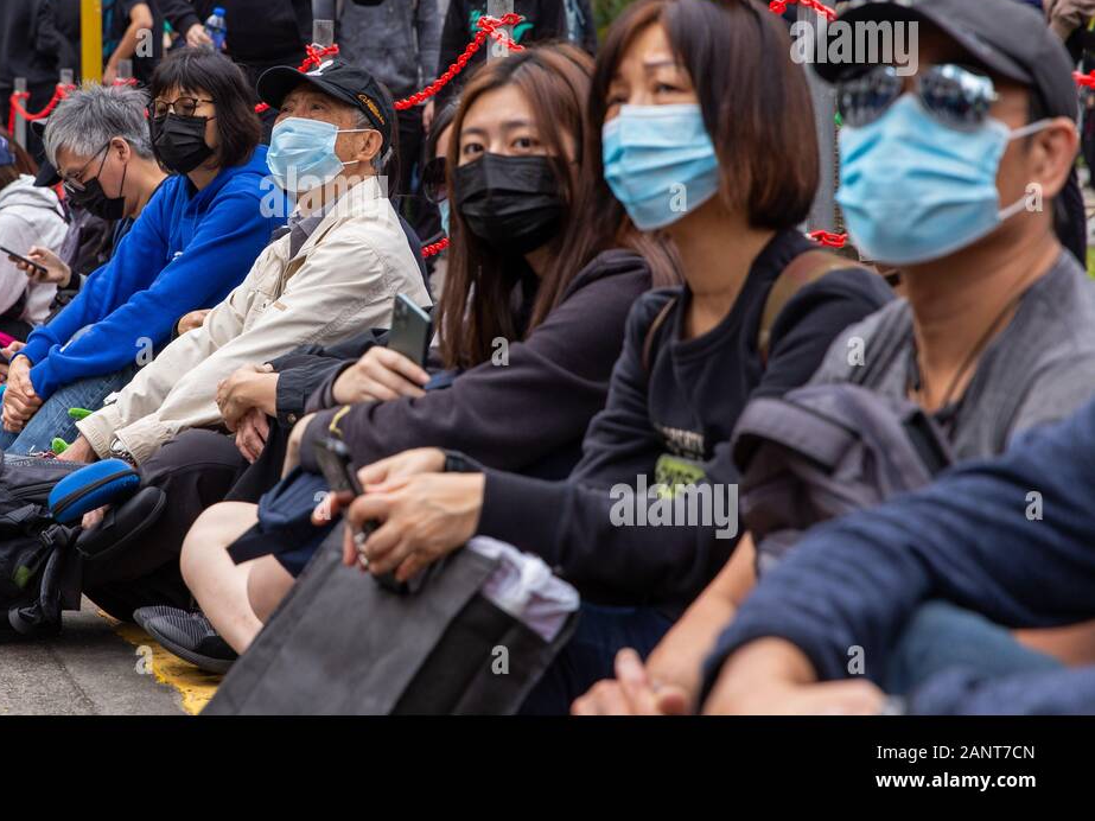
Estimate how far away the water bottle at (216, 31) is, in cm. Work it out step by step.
Edge pixels: (218, 6), (218, 50)
Real size ≈ 18.7 cm
Apparent size = 50 − 6 = 44 px
Focal length ≈ 1990 px
Distance = focal length × real size / apparent size = 1990 × 18.7 / 44 = 845.8 cm
